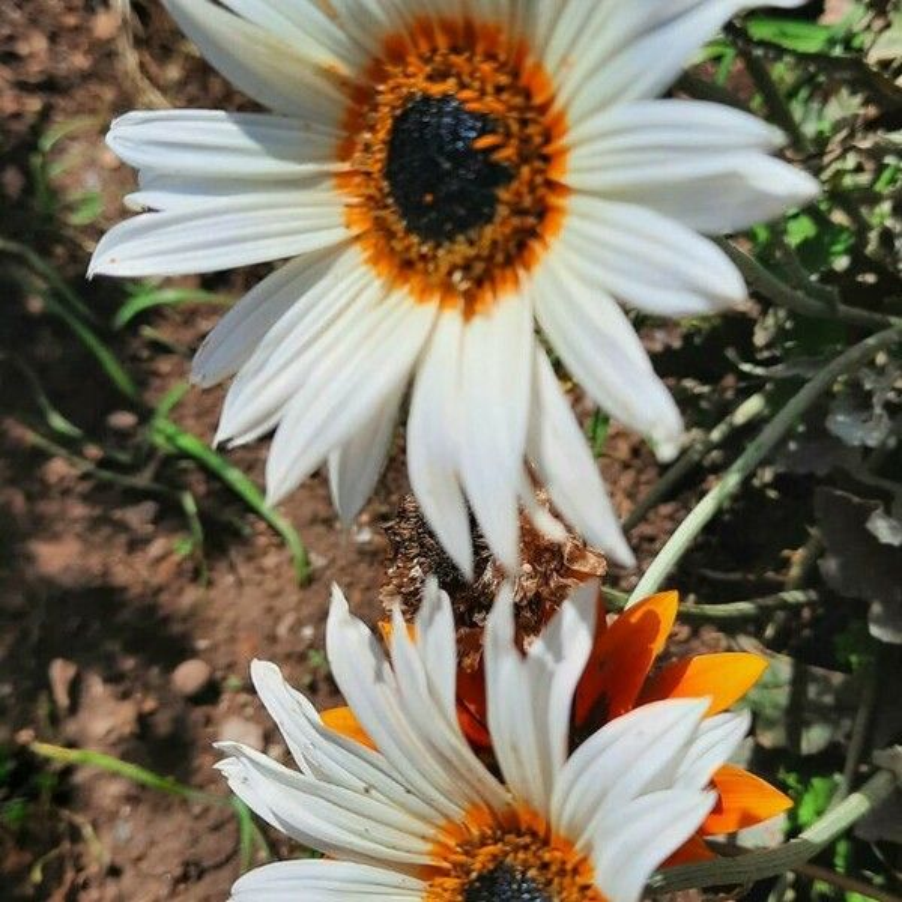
How long would the white petal seen at (x=496, y=418) be if I held it up to a ruler?
Answer:
roughly 29mm
How wide does the orange petal seen at (x=624, y=657) measure?
Answer:
roughly 7mm
camera to the arctotis flower seen at (x=645, y=687) distance pls
Answer:
roughly 254mm
What's the depth to the green stem seen at (x=780, y=854)?
Answer:
roughly 254mm
What distance is the orange petal seen at (x=624, y=657) from the camera at?
Answer:
roughly 251mm
Based on this photo, what's the distance between the white petal seen at (x=496, y=418) and the orange petal seen at (x=624, y=657)?
Answer:
roughly 40mm
How wide does the hand have to open to take the white petal seen at (x=496, y=418)?
Answer:
roughly 7mm
